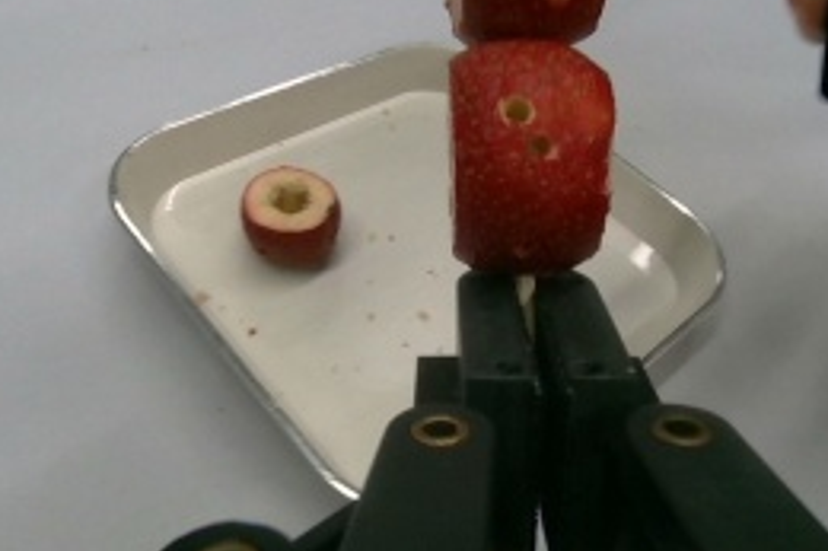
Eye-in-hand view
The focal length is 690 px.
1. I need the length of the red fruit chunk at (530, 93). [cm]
2.9 centimeters.
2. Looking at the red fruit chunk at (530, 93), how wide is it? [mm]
19 millimeters.
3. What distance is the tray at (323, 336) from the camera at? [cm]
19.5 centimeters.
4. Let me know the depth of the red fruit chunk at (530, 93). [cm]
8.4 centimeters.
